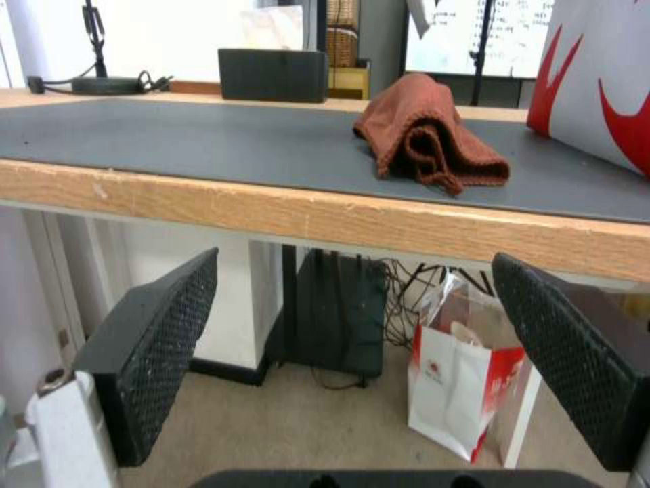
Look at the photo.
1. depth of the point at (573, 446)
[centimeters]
Roughly 99.9 cm
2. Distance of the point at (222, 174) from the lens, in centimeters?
Roughly 24.2 cm
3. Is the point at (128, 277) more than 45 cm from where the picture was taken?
Yes
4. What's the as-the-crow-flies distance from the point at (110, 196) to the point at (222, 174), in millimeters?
Roughly 86 mm
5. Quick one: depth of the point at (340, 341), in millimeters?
Roughly 1211 mm
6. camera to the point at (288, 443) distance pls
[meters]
Roughly 1.004 m
